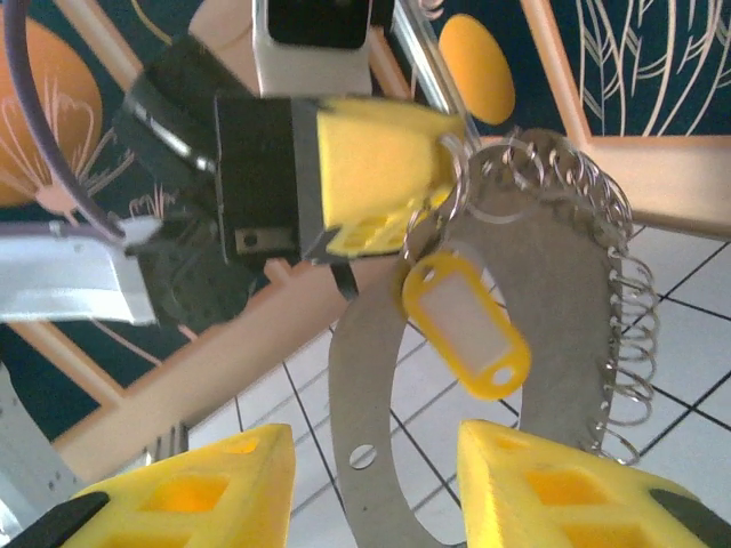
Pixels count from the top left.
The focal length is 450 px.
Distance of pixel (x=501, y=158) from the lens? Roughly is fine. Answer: 128 mm
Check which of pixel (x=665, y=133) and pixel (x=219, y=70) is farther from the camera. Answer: pixel (x=665, y=133)
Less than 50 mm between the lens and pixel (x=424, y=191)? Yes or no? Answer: no
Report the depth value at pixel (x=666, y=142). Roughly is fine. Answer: 505 mm
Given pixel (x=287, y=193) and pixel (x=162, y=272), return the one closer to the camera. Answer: pixel (x=287, y=193)
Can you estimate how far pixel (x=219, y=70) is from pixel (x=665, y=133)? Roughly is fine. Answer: 491 mm
